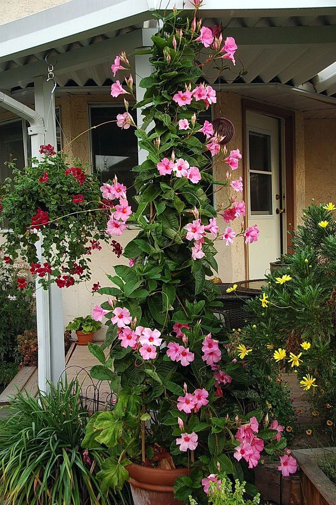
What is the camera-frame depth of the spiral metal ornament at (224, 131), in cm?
364.8
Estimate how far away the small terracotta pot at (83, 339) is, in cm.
509.8
